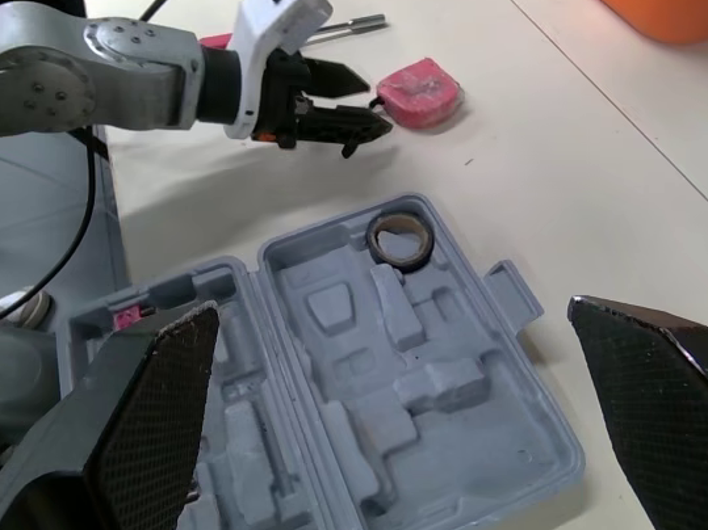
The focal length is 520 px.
Q1. please estimate depth for point (313, 146)
Answer in centimetres. A rough figure will do. Number only.
A1. 41

Q2. What's the additional depth of point (180, 180) compared with point (465, 276)? Answer in centimetres. A rough figure will do. Number only.
A2. 8

Q3. How far into the scene is point (231, 131), counting from the camera? Answer in centimetres. A rough figure will do. Number only.
A3. 35

Q4. Which is farther from the spot the photo was taken from, point (82, 417) or point (130, 66)?
A4. point (130, 66)

Q5. Work out how far point (68, 367) is from the camera's viewpoint. Answer in centimetres. A rough figure will do. Number only.
A5. 30

Q6. What's the length of the vector from point (231, 131) to point (130, 66)? Answer in centimetres. A rough figure will do. Number only.
A6. 7

